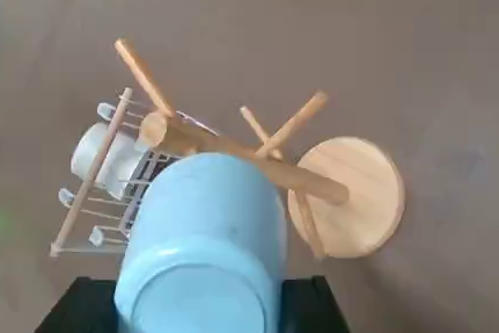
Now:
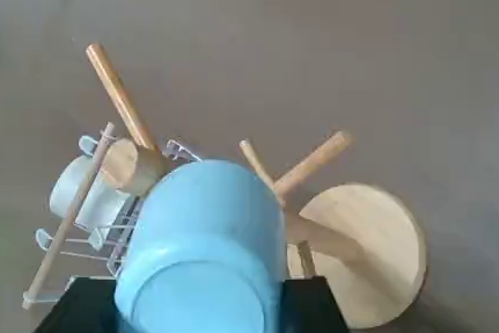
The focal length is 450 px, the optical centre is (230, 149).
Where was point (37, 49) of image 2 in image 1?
[42, 38]
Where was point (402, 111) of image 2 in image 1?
[382, 74]
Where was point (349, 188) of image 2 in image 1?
[338, 141]
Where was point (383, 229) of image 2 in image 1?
[368, 173]
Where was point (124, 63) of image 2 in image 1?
[129, 46]
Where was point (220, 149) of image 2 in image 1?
[222, 117]
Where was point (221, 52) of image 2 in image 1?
[220, 32]
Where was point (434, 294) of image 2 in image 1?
[413, 225]
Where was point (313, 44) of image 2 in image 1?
[303, 21]
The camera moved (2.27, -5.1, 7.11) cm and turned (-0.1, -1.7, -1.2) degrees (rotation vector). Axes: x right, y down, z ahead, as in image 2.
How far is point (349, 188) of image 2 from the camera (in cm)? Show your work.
Same point in image 1: (338, 141)
Lens distortion: small
Without the rotation = (338, 141) rotated by (0.1, 1.7, 1.2) degrees = (352, 143)
Parallax in y = 143 - 188 = -45 px
Pixels from centre = 143 - 149 = -6 px
Depth = (focal length * move down - pixels from centre * move ahead) / parallax = (450 * (-5.1) - (-6) * 7.11) / (-45) = (-2295 - (-42.66)) / (-45) = -2252.34 / (-45) = 50.1 cm
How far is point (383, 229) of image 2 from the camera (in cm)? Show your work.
Same point in image 1: (368, 173)
Lens distortion: small
Without the rotation = (368, 173) rotated by (0.1, 1.7, 1.2) degrees = (382, 175)
Parallax in y = 175 - 229 = -54 px
Pixels from centre = 175 - 149 = 26 px
Depth = (focal length * move down - pixels from centre * move ahead) / parallax = (450 * (-5.1) - 26 * 7.11) / (-54) = (-2295 - 184.86) / (-54) = -2479.86 / (-54) = 45.9 cm
